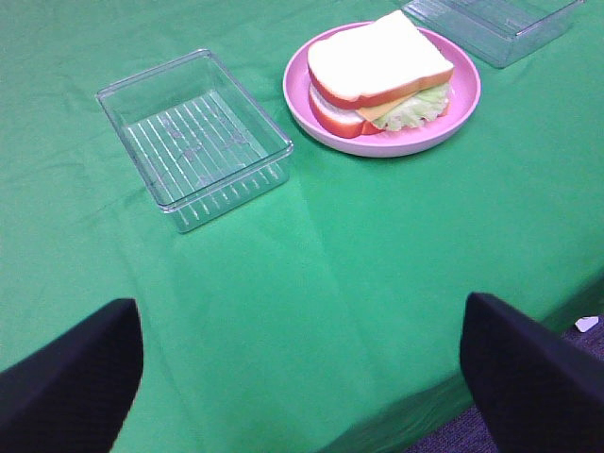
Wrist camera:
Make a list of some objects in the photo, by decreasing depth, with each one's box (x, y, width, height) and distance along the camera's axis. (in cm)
- clear plastic basket: [402, 0, 182, 68], 53.0 cm
- pink plate: [283, 22, 197, 136], 51.0 cm
- clear plastic basket: [97, 49, 197, 183], 50.0 cm
- sandwich: [308, 9, 146, 130], 47.1 cm

